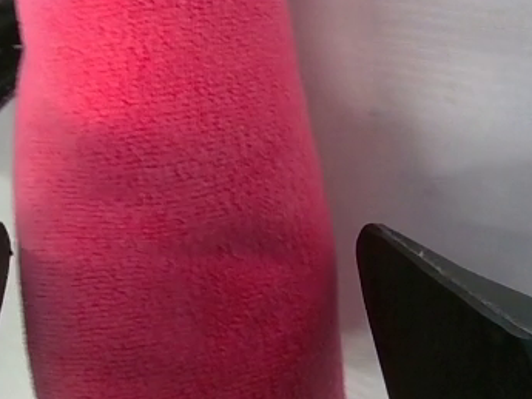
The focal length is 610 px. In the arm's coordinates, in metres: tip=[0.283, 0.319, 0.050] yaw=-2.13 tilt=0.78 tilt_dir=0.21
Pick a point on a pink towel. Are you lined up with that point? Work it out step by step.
Pink towel: pixel (173, 217)
Spot straight below the gripper: (182, 238)
Error right in the picture ~ 0.015 m
Error up in the picture ~ 0.019 m
Picture right, in the arm's axes = (cos(yaw), sin(yaw)) = (cos(-2.13), sin(-2.13)) = (-0.531, -0.848)
Picture up, in the arm's axes = (-sin(yaw), cos(yaw)) = (0.848, -0.531)
Move = error right * picture right + error up * picture up = 0.015 * (-0.531, -0.848) + 0.019 * (0.848, -0.531) = (0.008, -0.023) m
Target = tip + move = (0.283, 0.319) + (0.008, -0.023) = (0.291, 0.296) m
Distance to move = sqrt(0.008**2 + (-0.023)**2) = 0.024 m
Lined up (within 0.02 m)? 0.024 >= 0.02, so no
